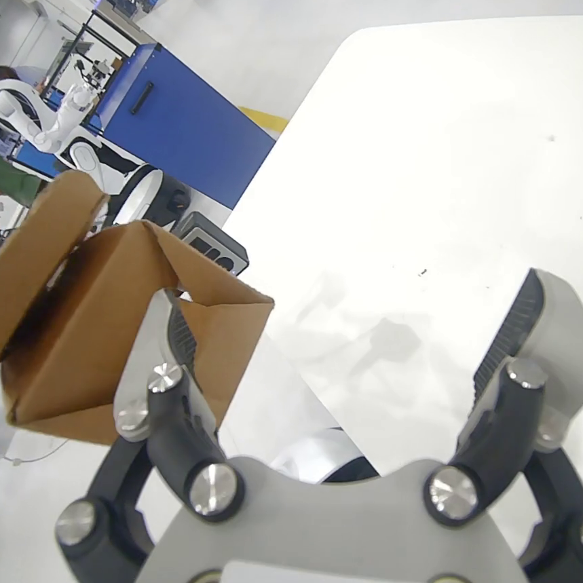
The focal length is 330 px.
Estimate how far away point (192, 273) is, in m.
0.137
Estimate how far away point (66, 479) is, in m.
2.296
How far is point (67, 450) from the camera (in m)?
2.457
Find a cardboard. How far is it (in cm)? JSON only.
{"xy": [62, 344], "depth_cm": 10.3}
